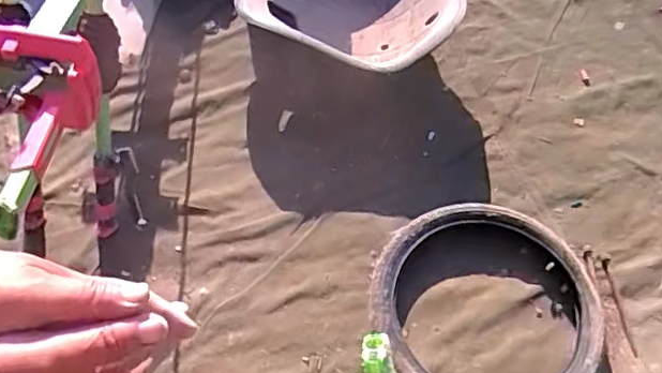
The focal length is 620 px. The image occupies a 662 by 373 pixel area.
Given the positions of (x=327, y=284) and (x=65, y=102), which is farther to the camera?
(x=327, y=284)

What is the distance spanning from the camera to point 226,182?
1.134 m

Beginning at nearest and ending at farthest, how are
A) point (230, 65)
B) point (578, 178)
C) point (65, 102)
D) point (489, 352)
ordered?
1. point (65, 102)
2. point (489, 352)
3. point (578, 178)
4. point (230, 65)

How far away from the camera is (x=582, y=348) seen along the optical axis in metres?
0.968

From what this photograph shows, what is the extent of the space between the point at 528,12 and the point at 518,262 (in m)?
0.565

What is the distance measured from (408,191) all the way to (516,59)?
36.8 cm

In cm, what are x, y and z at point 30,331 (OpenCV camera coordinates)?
(-15.5, 7.5, 32.1)

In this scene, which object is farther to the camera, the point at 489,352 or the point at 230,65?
the point at 230,65

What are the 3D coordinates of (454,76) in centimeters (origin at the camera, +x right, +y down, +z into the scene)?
(24.8, -22.0, 124.7)

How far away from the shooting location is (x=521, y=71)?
1.242m

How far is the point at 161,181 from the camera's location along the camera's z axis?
114.3cm

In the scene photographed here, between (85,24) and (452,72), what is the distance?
69.1 centimetres

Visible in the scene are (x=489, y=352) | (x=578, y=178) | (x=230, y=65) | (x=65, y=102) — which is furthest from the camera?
(x=230, y=65)

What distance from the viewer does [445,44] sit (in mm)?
1234

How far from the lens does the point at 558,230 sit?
110.8 centimetres

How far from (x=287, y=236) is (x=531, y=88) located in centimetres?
56.3

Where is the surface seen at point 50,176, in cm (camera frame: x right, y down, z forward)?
(-50.6, -1.9, 111.6)

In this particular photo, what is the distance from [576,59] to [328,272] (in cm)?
67.4

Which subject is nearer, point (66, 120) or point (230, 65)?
point (66, 120)

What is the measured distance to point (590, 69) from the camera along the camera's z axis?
1.246m

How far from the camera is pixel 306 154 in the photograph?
1.195 meters

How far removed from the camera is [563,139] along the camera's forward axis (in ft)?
3.882

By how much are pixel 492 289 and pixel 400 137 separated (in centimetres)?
32.6
